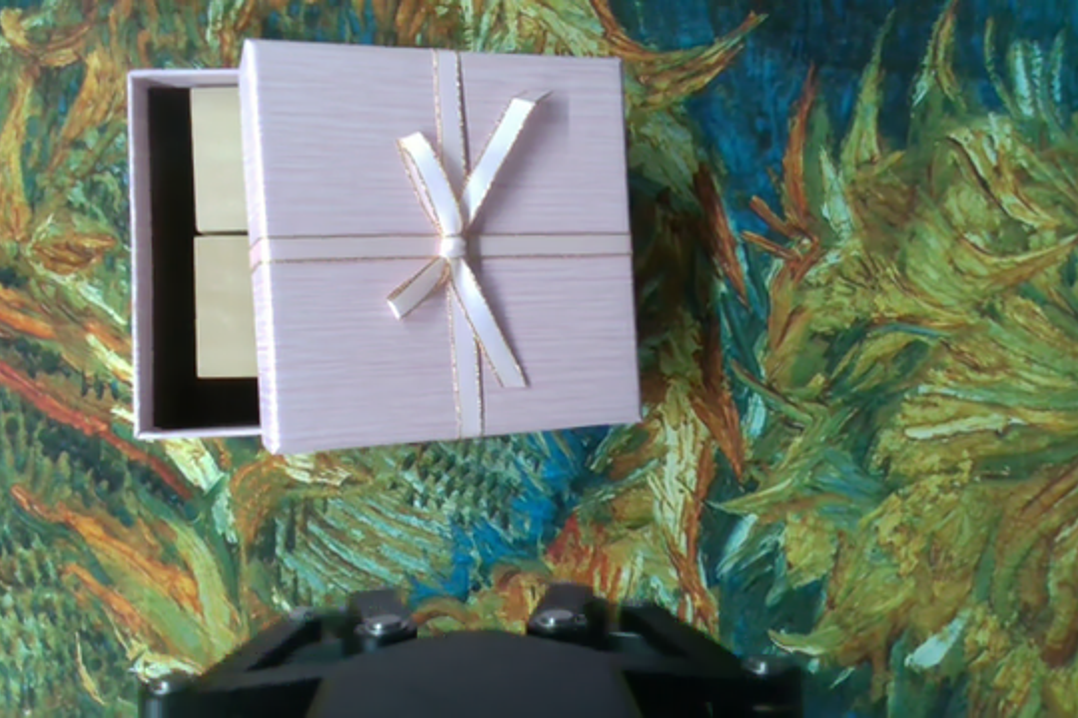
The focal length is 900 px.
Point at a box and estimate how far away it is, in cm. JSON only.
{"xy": [496, 356], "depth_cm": 34.9}
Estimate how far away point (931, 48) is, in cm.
43.0
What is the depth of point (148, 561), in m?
0.42
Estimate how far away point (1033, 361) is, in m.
0.42
